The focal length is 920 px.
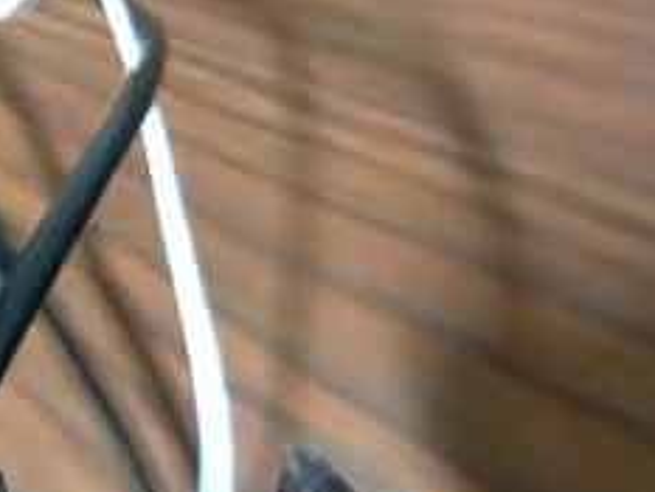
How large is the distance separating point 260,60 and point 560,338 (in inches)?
2.95

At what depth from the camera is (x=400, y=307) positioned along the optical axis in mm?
152

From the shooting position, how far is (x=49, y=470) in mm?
167

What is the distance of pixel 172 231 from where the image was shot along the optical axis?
0.173m

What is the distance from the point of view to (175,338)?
0.544ft

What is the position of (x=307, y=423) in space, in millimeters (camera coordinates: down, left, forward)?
(29, 4, 152)

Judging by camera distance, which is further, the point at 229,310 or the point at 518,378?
the point at 229,310

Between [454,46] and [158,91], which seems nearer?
[454,46]

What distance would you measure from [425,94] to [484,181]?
0.063ft

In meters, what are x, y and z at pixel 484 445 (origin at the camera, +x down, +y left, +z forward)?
(0.029, -0.022, 0.141)

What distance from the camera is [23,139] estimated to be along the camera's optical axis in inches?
7.66

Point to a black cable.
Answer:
(46, 260)

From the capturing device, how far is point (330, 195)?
0.162 metres

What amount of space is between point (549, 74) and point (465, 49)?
0.048 ft

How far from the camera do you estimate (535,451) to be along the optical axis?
0.455ft

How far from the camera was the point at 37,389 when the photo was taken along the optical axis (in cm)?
17.4

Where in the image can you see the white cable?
(198, 372)

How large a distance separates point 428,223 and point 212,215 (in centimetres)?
4.1

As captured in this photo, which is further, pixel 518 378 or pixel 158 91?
pixel 158 91
